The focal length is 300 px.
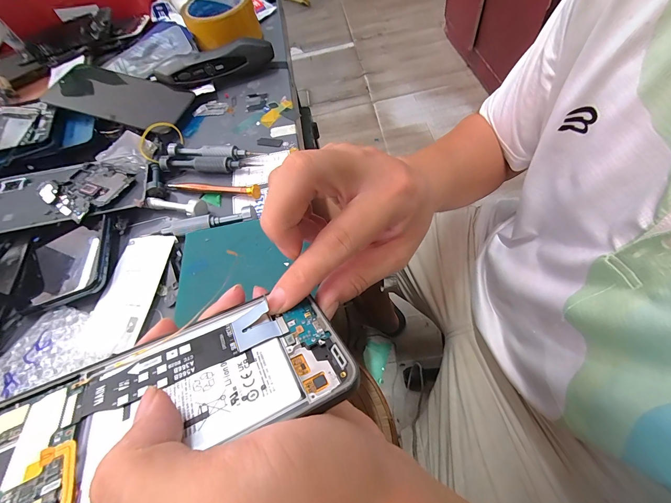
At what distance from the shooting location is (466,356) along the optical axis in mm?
402

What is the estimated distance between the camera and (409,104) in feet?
4.51

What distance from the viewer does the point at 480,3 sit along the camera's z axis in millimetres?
1179

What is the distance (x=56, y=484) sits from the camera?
0.354ft

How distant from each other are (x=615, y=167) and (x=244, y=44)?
1.276 feet

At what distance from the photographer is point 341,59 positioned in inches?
64.74

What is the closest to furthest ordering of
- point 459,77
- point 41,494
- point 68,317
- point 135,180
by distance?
point 41,494, point 68,317, point 135,180, point 459,77

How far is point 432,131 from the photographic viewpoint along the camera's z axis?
1271 millimetres

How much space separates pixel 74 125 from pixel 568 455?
26.06 inches

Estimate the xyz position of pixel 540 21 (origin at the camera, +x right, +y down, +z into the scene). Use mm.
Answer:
(688, -772, 1001)

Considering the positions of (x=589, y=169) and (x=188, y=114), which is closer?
(x=589, y=169)

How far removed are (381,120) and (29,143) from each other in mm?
1258

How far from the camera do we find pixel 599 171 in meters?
0.23

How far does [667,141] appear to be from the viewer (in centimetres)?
18.3

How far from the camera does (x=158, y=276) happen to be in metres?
0.25

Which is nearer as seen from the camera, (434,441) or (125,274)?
(125,274)

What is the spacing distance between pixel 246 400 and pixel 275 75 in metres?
0.39

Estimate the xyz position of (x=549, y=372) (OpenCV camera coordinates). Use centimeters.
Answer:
(20.1, 11.4, 28.1)

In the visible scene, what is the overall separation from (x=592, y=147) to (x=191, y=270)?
32.7cm

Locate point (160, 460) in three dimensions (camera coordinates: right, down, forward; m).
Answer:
(-0.054, 0.065, 0.092)

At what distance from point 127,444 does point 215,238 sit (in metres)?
0.17

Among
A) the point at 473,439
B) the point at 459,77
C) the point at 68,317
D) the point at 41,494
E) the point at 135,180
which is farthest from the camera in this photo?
the point at 459,77

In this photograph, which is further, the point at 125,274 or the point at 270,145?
the point at 270,145
